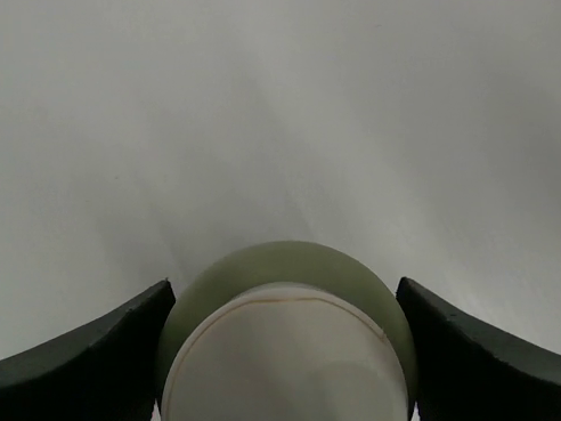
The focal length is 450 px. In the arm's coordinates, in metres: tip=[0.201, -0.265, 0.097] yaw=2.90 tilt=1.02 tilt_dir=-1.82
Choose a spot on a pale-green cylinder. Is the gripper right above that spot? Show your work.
Pale-green cylinder: at (286, 381)
Spot straight below the gripper: (284, 290)
Gap right in the image ≈ 0.000 m
Gap up in the image ≈ -0.018 m
Image right, in the arm's axes = (cos(yaw), sin(yaw)) = (cos(2.90), sin(2.90)) = (-0.971, 0.239)
Image up, in the arm's axes = (-sin(yaw), cos(yaw)) = (-0.239, -0.971)
Move = gap right · image right + gap up · image up = 0.000 · (-0.971, 0.239) + (-0.018) · (-0.239, -0.971) = (0.004, 0.017) m
New position = tip + move = (0.201, -0.265) + (0.004, 0.017) = (0.205, -0.248) m
Length of the move = √(0.004² + 0.017²) = 0.017 m
Lined up (within 0.02 m)? 0.017 < 0.02, so yes
